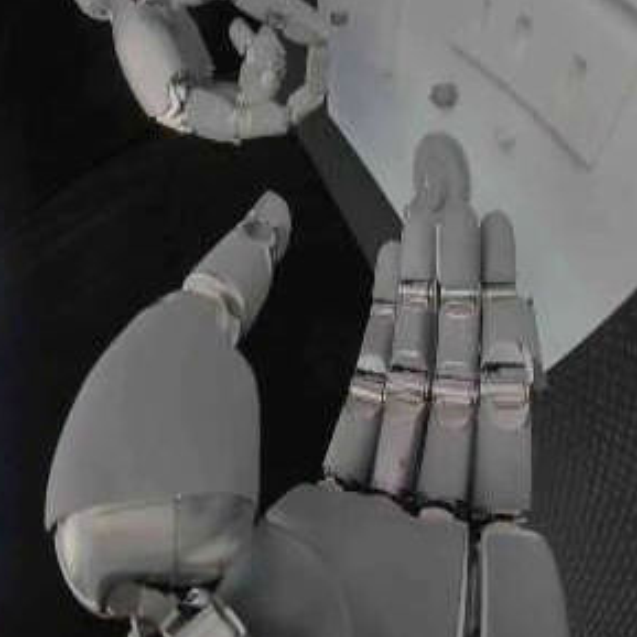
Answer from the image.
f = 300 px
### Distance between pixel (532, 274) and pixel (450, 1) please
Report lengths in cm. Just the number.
15.7

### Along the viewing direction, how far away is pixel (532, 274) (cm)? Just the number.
17.0

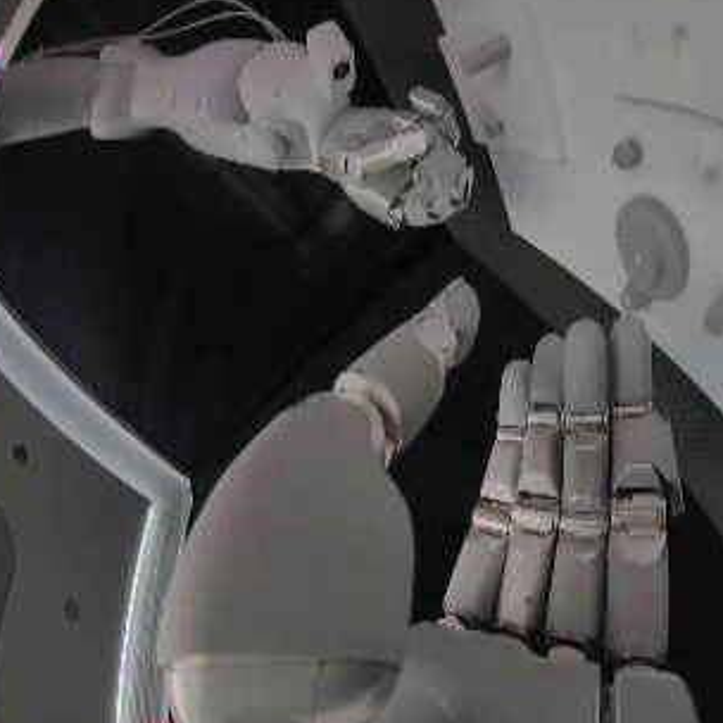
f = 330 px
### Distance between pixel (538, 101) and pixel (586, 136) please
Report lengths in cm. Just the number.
4.7

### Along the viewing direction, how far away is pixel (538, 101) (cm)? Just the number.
20.9

